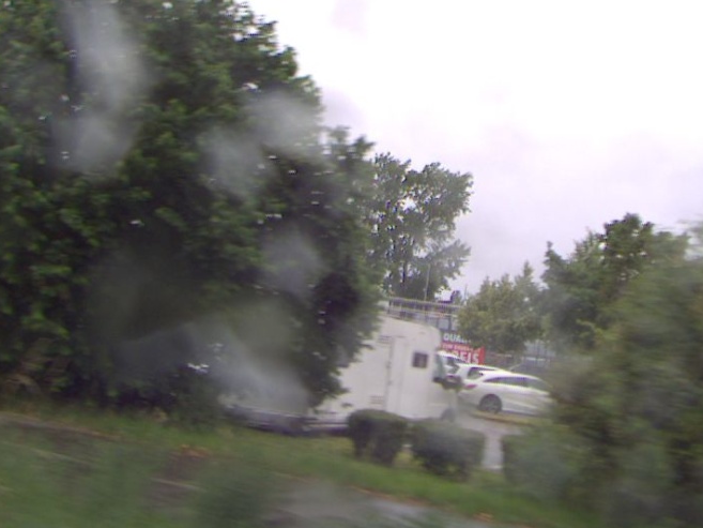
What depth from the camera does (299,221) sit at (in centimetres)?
1581

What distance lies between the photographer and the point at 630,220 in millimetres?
34390

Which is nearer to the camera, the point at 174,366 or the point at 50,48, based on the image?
the point at 50,48

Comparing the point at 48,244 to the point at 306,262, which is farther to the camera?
the point at 306,262

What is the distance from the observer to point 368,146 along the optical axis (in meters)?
15.4

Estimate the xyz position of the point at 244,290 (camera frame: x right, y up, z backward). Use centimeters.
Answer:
(-168, -42, -1670)

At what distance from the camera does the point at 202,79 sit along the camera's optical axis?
1430cm

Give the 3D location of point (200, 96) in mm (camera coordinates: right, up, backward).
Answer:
(-2025, 2141, -14495)

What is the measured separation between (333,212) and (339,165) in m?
0.66

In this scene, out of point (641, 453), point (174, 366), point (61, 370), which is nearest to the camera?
point (641, 453)

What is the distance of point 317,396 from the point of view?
54.2 ft

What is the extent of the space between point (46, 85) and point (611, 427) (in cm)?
836

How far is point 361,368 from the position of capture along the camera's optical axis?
820 inches

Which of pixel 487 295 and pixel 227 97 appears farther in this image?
pixel 487 295

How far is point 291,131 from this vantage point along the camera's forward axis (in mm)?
16210

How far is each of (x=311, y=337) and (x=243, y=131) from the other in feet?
12.3

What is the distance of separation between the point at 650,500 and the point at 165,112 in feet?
27.9

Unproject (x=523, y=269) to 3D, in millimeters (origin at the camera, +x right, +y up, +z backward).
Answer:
(9046, -298, -55198)

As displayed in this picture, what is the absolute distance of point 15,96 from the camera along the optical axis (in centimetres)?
1395

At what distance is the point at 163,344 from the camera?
48.6 ft

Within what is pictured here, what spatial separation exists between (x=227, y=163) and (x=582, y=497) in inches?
255

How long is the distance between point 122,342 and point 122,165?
8.63ft

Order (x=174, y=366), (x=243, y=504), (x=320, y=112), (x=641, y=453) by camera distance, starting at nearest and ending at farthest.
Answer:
1. (x=243, y=504)
2. (x=641, y=453)
3. (x=174, y=366)
4. (x=320, y=112)
